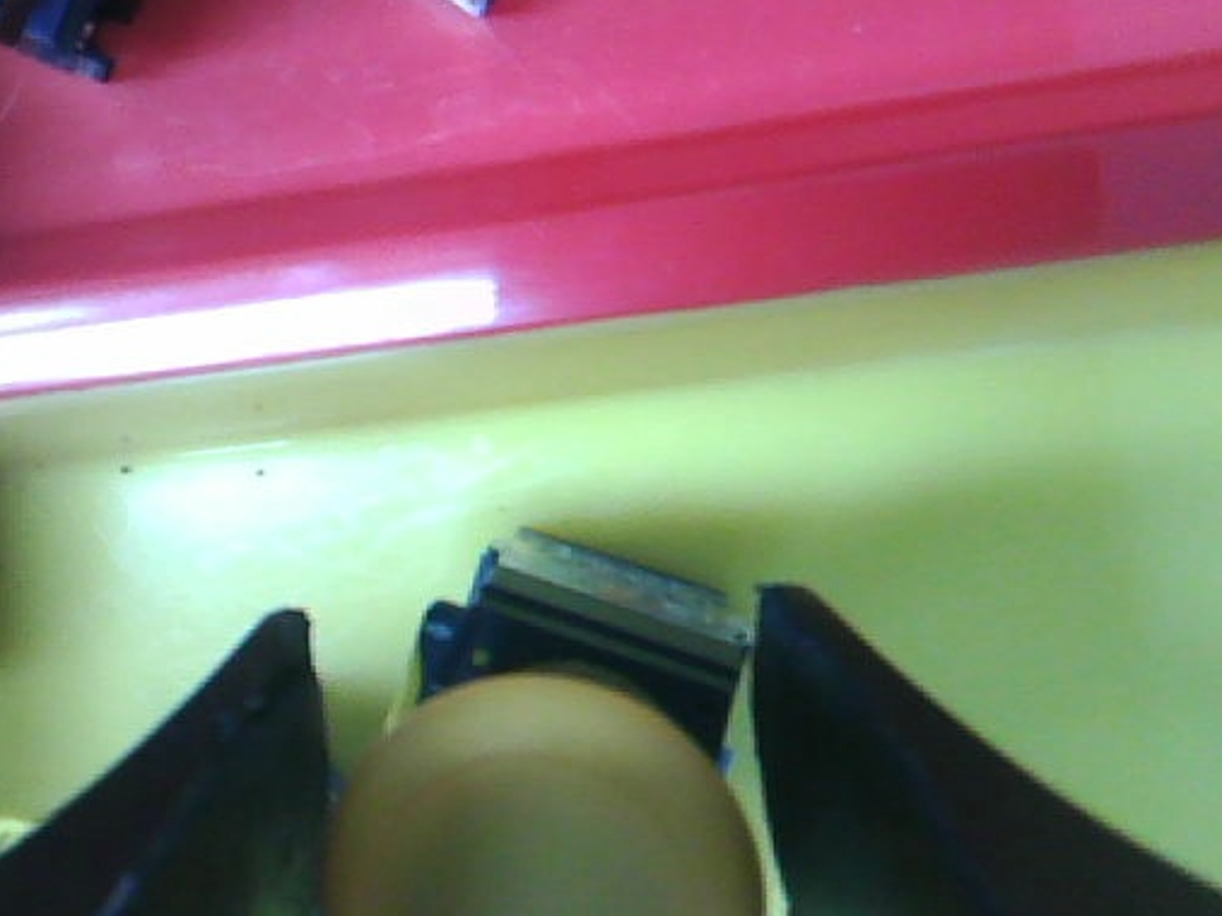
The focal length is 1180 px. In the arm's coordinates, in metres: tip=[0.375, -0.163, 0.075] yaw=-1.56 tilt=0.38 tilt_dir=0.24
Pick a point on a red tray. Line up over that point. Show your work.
Red tray: at (799, 56)
Going straight down, the gripper lands at: (555, 693)
Gap right in the picture ~ 0.031 m
Gap up in the picture ~ 0.075 m
Picture right, in the arm's axes = (cos(yaw), sin(yaw)) = (cos(-1.56), sin(-1.56)) = (0.011, -1.000)
Picture up, in the arm's axes = (-sin(yaw), cos(yaw)) = (1.000, 0.011)
Move = gap right * picture right + gap up * picture up = 0.031 * (0.011, -1.000) + 0.075 * (1.000, 0.011) = (0.075, -0.030) m
Goal = tip + move = (0.375, -0.163) + (0.075, -0.030) = (0.450, -0.193) m
Length of the move = sqrt(0.075**2 + (-0.030)**2) = 0.081 m
Already lined up (within 0.02 m)? 0.081 >= 0.02, so no
